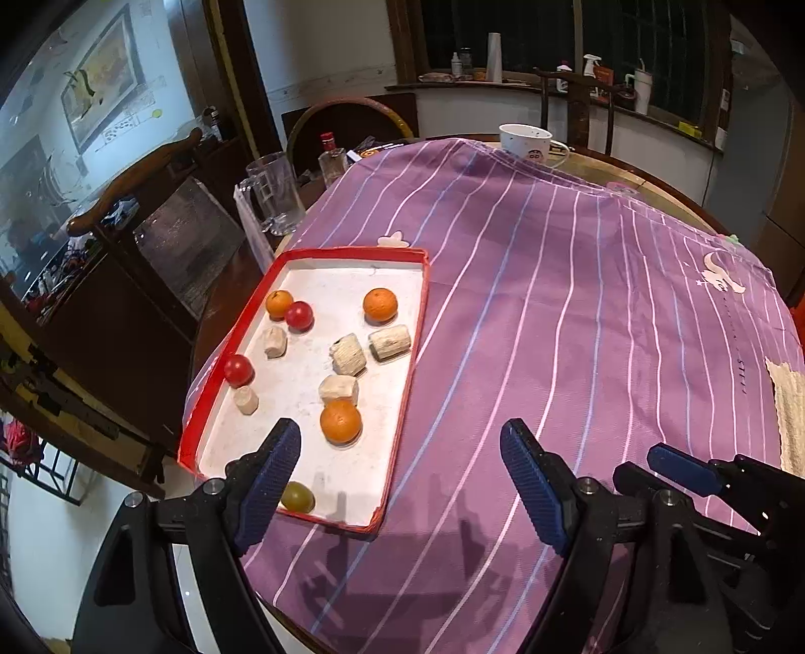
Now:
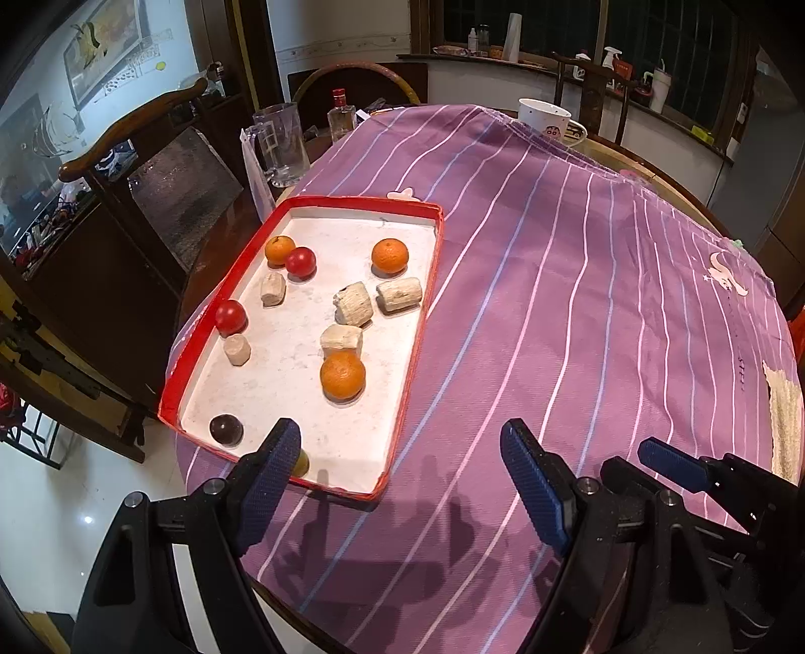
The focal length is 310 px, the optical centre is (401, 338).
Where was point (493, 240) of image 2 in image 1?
[479, 276]
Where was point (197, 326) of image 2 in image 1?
[209, 377]
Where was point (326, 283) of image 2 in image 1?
[324, 334]
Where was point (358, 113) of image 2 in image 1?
[349, 155]
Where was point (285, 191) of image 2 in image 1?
[282, 242]
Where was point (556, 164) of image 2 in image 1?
[541, 188]
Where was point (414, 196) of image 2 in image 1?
[403, 240]
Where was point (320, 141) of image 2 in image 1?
[314, 184]
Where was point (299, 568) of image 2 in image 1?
[309, 594]
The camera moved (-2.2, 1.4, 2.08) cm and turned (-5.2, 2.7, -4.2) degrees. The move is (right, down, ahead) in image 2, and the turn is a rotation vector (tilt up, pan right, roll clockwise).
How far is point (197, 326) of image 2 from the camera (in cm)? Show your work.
Same point in image 1: (209, 377)
Lens distortion: too large to triangulate
Depth by eye ≈ 24.9 cm
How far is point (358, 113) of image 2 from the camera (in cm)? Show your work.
Same point in image 1: (349, 155)
Lens distortion: too large to triangulate
Depth by eye ≈ 57.5 cm
